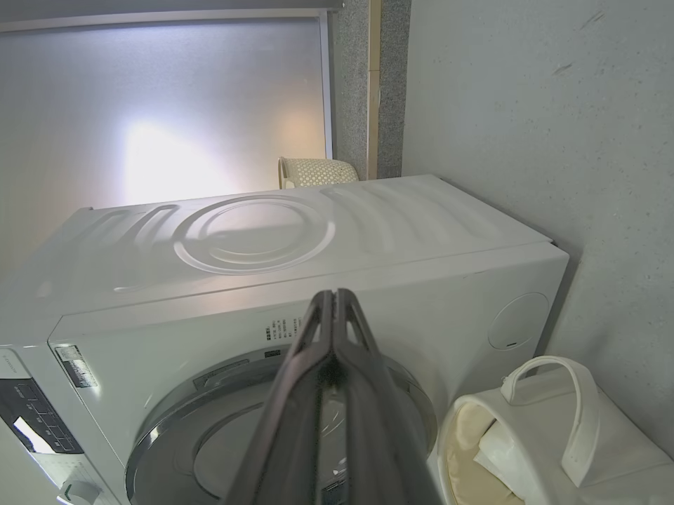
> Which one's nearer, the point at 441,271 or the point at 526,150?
the point at 441,271
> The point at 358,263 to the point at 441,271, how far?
11.7 cm
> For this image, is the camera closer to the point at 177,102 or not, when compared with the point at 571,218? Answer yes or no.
no
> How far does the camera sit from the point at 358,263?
50.1 cm
